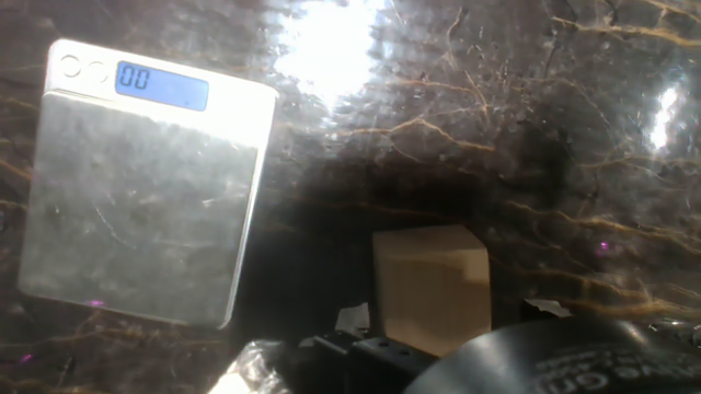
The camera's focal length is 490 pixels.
Tell me the distance from the camera to the surface at x=175, y=247. Measure in centimetres. Round it. 25
what depth is the surface at x=160, y=43 at
Measure in centimetres. Round it. 24
Quick one: depth of the surface at x=668, y=83 (centimetres)? Round it. 26
How far is the surface at x=196, y=251 from where the picture was taken (centimetres)? Round it. 25
I'd like the distance from the camera to the surface at x=24, y=159. Measure in centimetres. Round it. 25
How far off is the surface at x=291, y=48 from whoever took this picture (centimetres)? Round it. 25
Depth estimate for the surface at x=659, y=204, please. Measure in centimetres. Round it. 27
